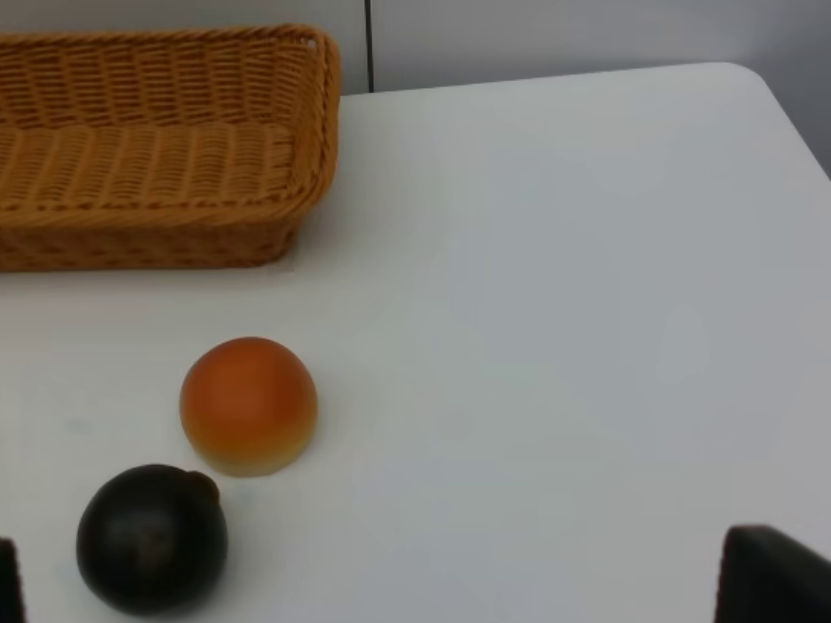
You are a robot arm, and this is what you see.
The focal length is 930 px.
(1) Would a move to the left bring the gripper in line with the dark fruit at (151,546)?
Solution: Yes.
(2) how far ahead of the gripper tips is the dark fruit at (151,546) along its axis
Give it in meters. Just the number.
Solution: 0.213
